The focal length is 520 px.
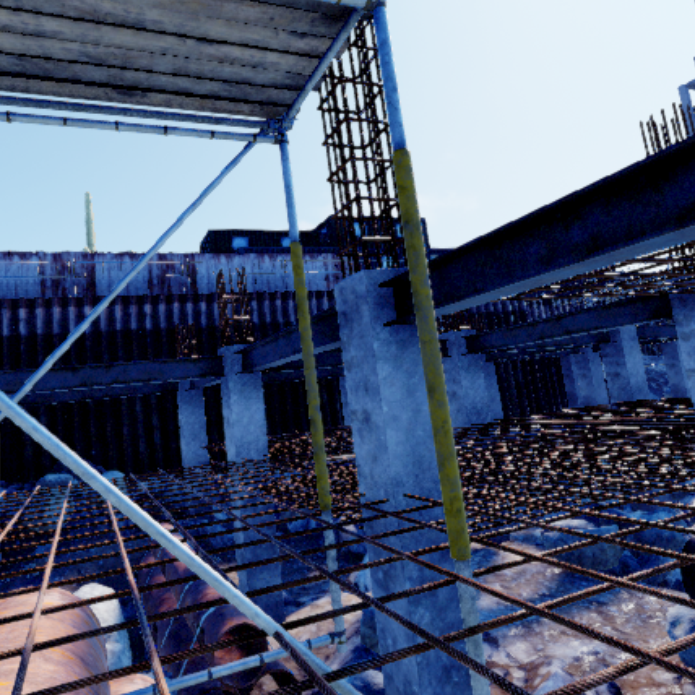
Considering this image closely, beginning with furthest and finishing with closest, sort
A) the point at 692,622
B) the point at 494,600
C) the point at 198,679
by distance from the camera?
the point at 494,600 → the point at 692,622 → the point at 198,679

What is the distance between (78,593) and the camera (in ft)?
29.7

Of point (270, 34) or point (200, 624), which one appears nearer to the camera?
point (270, 34)

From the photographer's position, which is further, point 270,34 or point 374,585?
point 374,585

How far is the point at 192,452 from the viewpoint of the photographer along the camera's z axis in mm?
13348

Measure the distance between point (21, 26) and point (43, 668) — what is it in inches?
146

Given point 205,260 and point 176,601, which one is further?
point 205,260

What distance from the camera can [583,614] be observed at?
25.1 feet

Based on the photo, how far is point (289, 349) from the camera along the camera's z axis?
7.11 metres

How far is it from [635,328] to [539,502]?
11.9 meters

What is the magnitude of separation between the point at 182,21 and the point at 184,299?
1636 cm

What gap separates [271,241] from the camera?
2842 cm

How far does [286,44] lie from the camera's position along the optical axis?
321 centimetres

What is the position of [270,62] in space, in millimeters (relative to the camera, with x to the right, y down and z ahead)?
(-529, -1915, 3360)

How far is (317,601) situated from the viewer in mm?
9643

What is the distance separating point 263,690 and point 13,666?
4691 mm

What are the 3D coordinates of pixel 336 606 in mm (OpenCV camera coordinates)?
(-103, 1834, 3806)

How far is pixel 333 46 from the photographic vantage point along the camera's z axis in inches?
128

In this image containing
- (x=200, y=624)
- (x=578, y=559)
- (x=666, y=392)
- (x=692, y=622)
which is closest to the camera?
(x=692, y=622)

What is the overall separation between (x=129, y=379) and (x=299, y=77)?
6.45 meters

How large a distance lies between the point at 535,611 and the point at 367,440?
2776 millimetres

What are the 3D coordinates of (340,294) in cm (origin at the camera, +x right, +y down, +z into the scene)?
(-10, -53, 512)

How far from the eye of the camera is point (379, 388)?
4.61 meters
